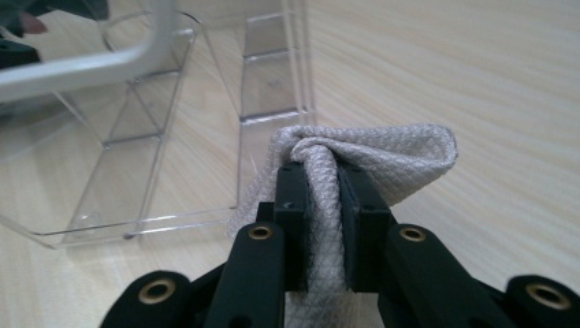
Operator: Which has more distance from the camera: pixel (334, 112) or pixel (361, 182)?
Robot: Pixel (334, 112).
Operator: Depth estimate for pixel (138, 197), please. I need it in cm.
Robot: Approx. 17.6 centimeters.
Operator: How much farther away does pixel (398, 49) sit than pixel (577, 204) (cm)?
Robot: Approx. 10.0 centimeters.
Operator: Work out how far pixel (550, 89) is from the camera's viewpoint. I need it in cm.
Robot: Approx. 19.0 centimeters.
Operator: Camera-to-pixel (54, 163) range (cm)?
Robot: Approx. 20.5 centimeters.
